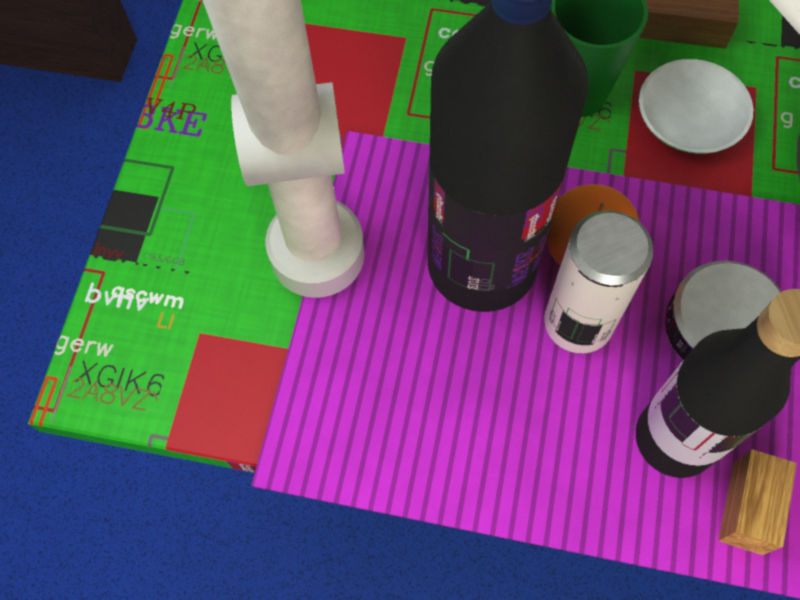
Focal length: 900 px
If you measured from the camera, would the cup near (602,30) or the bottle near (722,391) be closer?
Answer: bottle
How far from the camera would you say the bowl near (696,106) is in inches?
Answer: 30.3
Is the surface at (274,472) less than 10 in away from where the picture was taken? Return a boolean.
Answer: False
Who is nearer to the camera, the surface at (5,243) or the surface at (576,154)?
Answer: surface at (576,154)
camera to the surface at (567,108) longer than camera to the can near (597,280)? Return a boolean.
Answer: False
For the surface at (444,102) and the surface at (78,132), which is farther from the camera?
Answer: surface at (78,132)
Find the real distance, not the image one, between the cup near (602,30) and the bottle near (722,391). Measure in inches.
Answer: 14.3
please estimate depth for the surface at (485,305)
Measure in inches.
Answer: 27.0
